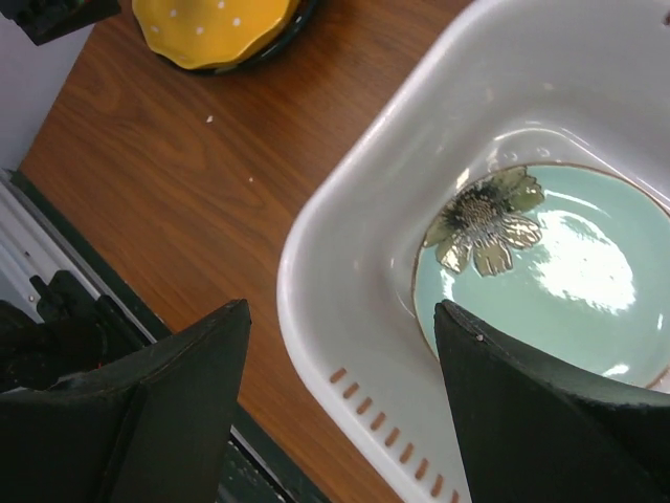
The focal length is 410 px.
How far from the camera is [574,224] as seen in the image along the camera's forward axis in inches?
12.63

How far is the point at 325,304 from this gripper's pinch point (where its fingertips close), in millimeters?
116

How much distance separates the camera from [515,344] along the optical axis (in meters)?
0.100

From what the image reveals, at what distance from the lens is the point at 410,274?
35.5 centimetres

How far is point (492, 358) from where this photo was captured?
91mm

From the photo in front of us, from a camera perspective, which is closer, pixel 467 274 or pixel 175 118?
pixel 467 274

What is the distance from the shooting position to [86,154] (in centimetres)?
51.2

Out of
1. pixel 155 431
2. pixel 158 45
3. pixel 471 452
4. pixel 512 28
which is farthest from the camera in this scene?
pixel 158 45

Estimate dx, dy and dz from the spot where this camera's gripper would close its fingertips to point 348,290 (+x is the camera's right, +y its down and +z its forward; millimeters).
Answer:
(5, 5, 136)

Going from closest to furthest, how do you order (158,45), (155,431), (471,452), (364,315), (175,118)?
(155,431) → (471,452) → (364,315) → (158,45) → (175,118)

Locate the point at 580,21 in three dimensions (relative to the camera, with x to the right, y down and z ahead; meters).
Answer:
(0.122, -0.122, 0.209)

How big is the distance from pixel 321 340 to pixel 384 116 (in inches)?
5.43

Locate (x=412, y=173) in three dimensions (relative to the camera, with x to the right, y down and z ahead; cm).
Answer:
(4.9, -5.9, 29.0)

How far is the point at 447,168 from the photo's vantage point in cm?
32.4

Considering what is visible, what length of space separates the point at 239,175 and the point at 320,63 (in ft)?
0.463

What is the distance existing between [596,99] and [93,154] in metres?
0.535

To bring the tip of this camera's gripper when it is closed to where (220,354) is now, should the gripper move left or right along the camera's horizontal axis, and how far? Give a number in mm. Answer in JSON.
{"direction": "left", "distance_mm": 33}

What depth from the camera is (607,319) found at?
0.315 meters

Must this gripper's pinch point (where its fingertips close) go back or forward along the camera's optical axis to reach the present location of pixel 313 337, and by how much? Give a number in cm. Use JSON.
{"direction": "forward", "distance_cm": 10.1}

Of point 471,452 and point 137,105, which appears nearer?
point 471,452

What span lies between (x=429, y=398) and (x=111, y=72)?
51.9 centimetres

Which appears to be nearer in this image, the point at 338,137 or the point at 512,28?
the point at 512,28

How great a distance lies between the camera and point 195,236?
0.456 meters

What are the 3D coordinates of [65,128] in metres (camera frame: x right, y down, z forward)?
(-0.358, -0.167, 0.524)

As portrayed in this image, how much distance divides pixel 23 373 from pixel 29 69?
0.385m

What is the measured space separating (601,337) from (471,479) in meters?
0.269

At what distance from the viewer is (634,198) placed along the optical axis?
11.92 inches
